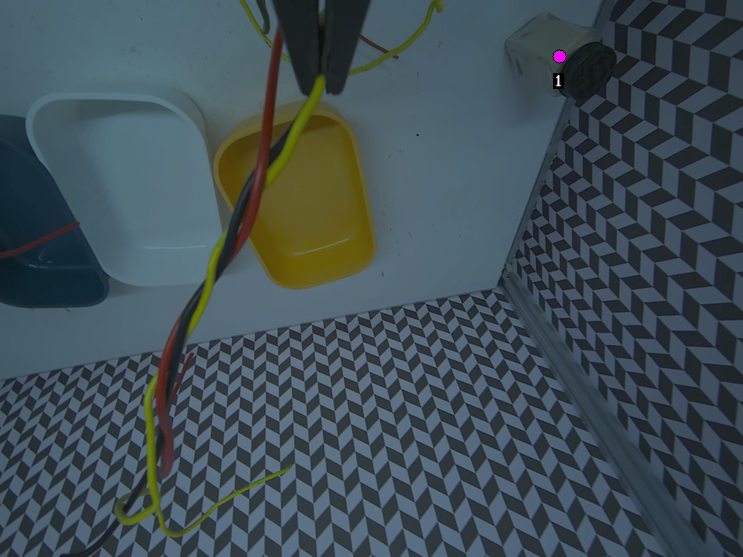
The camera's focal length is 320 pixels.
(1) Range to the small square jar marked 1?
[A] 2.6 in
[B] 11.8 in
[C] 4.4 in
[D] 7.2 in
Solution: B
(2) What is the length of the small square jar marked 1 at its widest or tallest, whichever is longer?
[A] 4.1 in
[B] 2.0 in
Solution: A
